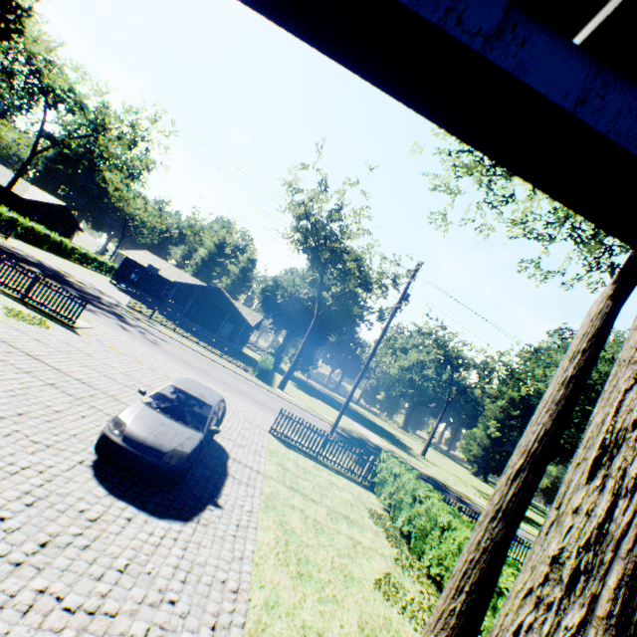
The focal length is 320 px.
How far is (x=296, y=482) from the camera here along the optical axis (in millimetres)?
10875

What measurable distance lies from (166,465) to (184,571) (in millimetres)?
1920

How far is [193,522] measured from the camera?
614cm

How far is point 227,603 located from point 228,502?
9.08 ft

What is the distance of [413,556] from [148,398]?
9334mm

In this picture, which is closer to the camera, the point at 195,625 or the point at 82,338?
the point at 195,625

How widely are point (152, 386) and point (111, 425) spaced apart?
6.42 m

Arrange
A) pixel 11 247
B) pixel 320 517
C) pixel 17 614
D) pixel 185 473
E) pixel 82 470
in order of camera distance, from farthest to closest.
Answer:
1. pixel 11 247
2. pixel 320 517
3. pixel 185 473
4. pixel 82 470
5. pixel 17 614

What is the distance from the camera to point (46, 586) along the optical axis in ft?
12.2

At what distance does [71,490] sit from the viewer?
5.28m

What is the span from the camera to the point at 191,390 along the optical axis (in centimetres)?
846

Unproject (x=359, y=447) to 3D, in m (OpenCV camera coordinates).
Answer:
(3.19, 9.95, 24.58)

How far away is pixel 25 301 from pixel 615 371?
1929 cm

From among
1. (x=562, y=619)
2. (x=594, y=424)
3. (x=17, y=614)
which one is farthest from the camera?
(x=17, y=614)

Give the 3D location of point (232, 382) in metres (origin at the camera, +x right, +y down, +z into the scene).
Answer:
(-5.95, 4.43, 22.00)

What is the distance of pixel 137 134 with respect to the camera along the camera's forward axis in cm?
3541

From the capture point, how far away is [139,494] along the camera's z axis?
6.09 meters

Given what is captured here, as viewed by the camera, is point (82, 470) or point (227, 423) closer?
point (82, 470)

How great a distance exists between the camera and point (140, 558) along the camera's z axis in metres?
4.73

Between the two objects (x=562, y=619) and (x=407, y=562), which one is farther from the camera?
(x=407, y=562)

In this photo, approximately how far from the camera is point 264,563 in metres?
6.08

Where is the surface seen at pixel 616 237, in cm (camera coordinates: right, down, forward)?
(73, -20, 78)

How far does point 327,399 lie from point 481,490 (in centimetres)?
2519
